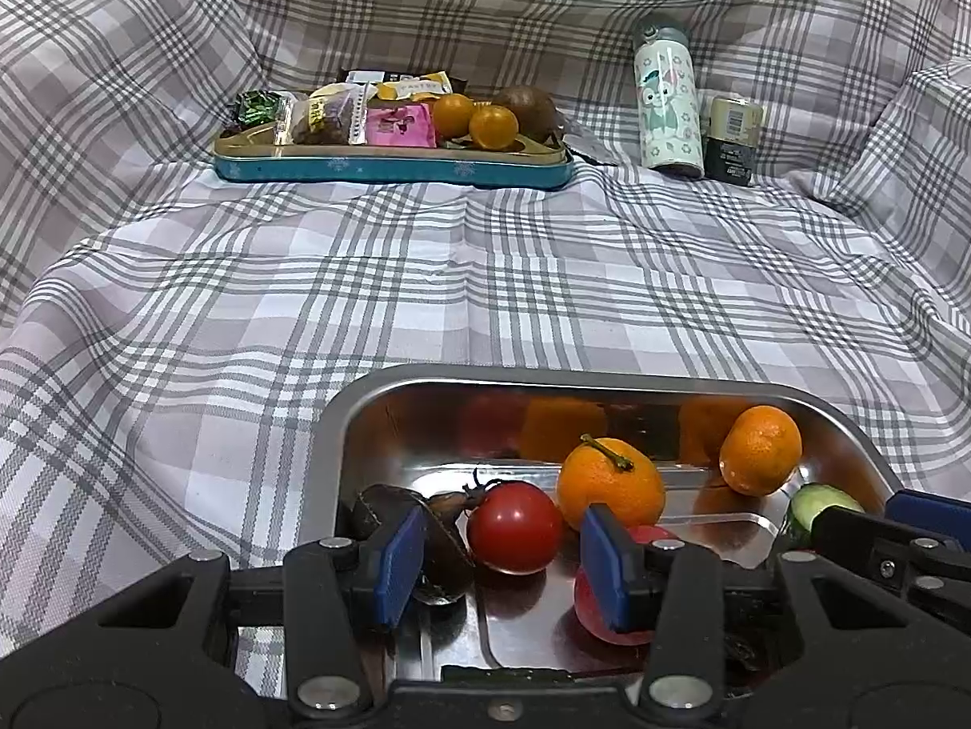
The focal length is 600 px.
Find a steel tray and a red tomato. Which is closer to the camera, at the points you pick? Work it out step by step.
Steel tray: pixel (374, 416), depth ~ 22.9 cm
Red tomato: pixel (514, 528), depth ~ 19.4 cm
Comparison: 19.4 < 22.9
Closer: red tomato
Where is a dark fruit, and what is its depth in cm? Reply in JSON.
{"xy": [445, 565], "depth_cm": 17.9}
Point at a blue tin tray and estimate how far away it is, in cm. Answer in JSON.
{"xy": [390, 164], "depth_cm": 43.2}
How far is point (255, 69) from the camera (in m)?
0.53
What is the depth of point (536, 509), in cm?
20.0
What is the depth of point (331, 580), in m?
0.08
